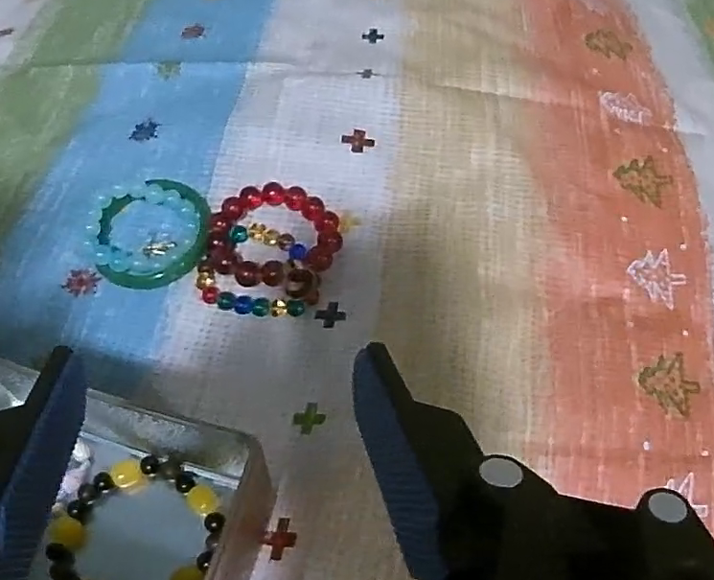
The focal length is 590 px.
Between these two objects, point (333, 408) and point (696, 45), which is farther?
point (696, 45)

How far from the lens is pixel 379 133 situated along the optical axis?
0.36 metres

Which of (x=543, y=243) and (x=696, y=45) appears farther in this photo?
(x=696, y=45)

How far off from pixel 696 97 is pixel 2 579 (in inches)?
19.21

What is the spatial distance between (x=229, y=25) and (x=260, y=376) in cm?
28.6

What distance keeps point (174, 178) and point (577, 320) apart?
24.7 centimetres

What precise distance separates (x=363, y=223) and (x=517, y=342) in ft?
0.35

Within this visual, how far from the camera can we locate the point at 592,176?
345mm

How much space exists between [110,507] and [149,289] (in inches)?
4.78

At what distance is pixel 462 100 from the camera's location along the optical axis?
37.0 cm

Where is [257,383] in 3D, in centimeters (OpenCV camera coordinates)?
(-4.7, 4.6, 28.0)

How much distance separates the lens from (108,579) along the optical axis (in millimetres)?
222

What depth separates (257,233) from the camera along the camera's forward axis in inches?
12.65

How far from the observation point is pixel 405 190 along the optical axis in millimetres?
339

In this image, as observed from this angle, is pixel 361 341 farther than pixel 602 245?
No

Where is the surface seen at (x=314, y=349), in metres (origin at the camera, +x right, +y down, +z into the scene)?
(-0.020, 0.029, 0.289)

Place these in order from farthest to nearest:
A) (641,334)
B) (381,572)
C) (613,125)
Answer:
(613,125) → (641,334) → (381,572)

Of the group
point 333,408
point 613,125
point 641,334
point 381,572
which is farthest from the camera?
point 613,125

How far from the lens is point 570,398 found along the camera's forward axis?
0.28 meters

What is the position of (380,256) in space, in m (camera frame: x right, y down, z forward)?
(0.013, -0.018, 0.315)

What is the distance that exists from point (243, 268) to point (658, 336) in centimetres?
23.1

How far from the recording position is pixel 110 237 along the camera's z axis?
0.32 m

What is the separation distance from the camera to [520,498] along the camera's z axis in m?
0.08
